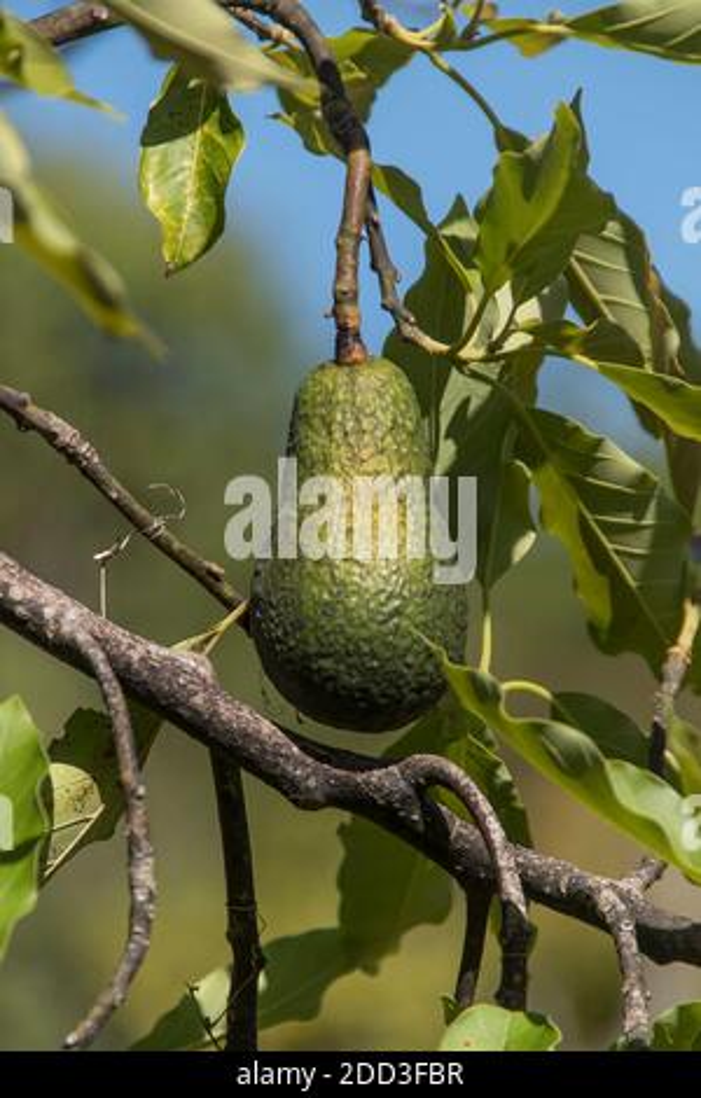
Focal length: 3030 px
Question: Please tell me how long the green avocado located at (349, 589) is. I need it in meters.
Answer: About 0.14 meters, I think.

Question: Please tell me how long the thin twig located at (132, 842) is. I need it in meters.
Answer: About 0.13 meters, I think.

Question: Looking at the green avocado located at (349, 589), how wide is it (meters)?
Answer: Roughly 0.08 meters.

